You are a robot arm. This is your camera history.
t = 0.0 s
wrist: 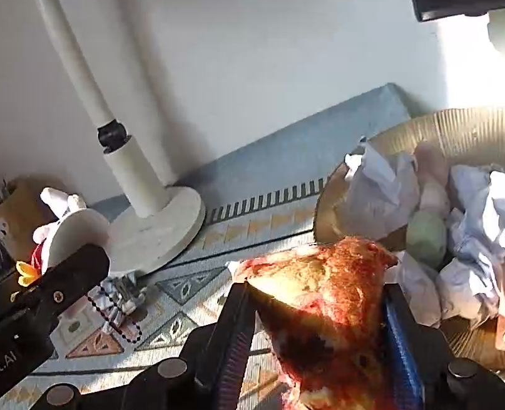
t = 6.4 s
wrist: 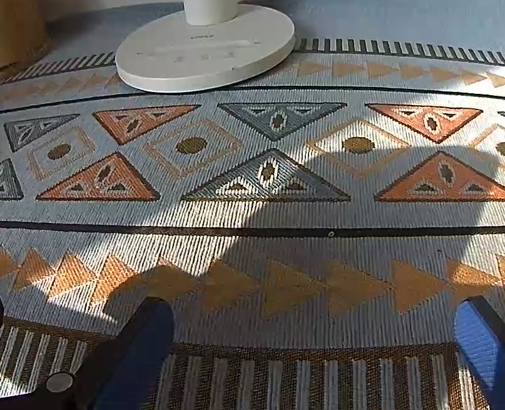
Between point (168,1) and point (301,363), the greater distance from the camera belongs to point (168,1).
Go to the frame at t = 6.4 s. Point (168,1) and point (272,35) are 169 mm apart.
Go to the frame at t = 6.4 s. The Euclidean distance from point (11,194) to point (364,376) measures 229 mm.
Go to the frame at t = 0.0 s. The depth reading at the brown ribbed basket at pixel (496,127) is 300 mm.
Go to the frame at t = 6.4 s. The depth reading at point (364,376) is 127 mm.
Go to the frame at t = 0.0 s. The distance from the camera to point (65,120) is 503 mm.
